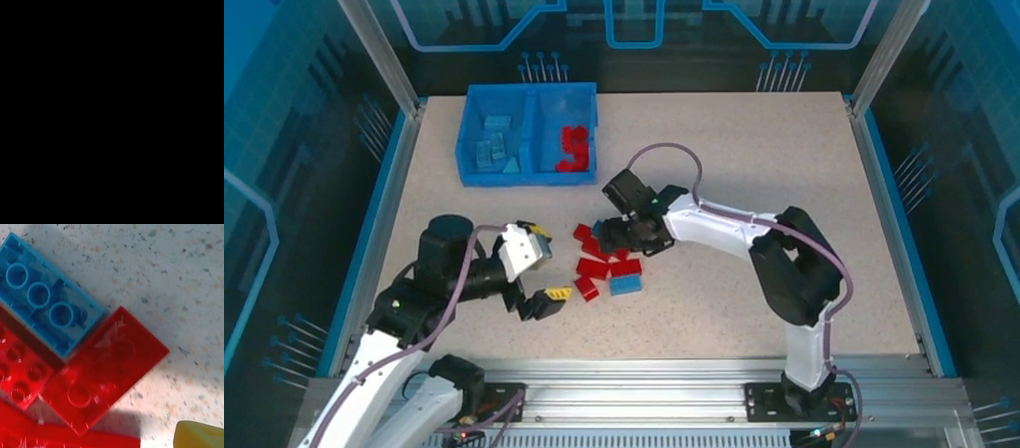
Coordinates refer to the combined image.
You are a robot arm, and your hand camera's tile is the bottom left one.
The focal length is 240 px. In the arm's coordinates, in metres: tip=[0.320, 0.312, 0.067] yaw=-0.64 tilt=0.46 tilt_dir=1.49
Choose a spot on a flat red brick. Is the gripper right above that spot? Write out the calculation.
Flat red brick: pixel (103, 366)
Going straight down, the gripper lands at: (99, 407)
Error right in the image ≈ 0.003 m
Error up in the image ≈ 0.021 m
Image right, in the arm's axes = (cos(yaw), sin(yaw)) = (cos(-0.64), sin(-0.64)) = (0.802, -0.597)
Image up, in the arm's axes = (-sin(yaw), cos(yaw)) = (0.597, 0.802)
Move = error right × image right + error up × image up = 0.003 × (0.802, -0.597) + 0.021 × (0.597, 0.802) = (0.015, 0.015) m
New position = tip + move = (0.320, 0.312) + (0.015, 0.015) = (0.335, 0.327) m
Length of the move = √(0.015² + 0.015²) = 0.021 m
Lined up (within 0.02 m)? 0.021 ≥ 0.02, so no
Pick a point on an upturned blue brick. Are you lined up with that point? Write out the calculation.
Upturned blue brick: pixel (42, 295)
Going straight down, the gripper lands at: (99, 407)
Error right in the image ≈ -0.032 m
Error up in the image ≈ 0.058 m
Image right, in the arm's axes = (cos(yaw), sin(yaw)) = (cos(-0.64), sin(-0.64)) = (0.802, -0.597)
Image up, in the arm's axes = (-sin(yaw), cos(yaw)) = (0.597, 0.802)
Move = error right × image right + error up × image up = -0.032 × (0.802, -0.597) + 0.058 × (0.597, 0.802) = (0.009, 0.066) m
New position = tip + move = (0.320, 0.312) + (0.009, 0.066) = (0.329, 0.378) m
Length of the move = √(0.009² + 0.066²) = 0.067 m
Lined up (within 0.02 m)? 0.067 ≥ 0.02, so no
